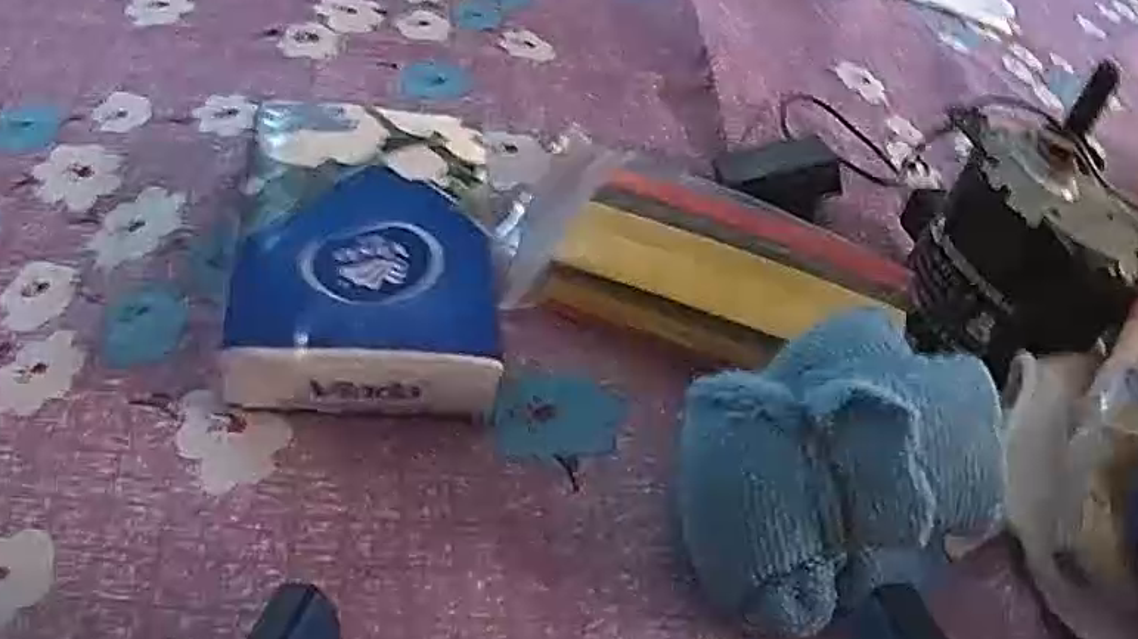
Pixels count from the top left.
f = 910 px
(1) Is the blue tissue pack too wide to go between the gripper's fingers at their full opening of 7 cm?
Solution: nope
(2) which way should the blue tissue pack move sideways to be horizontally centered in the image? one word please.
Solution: right
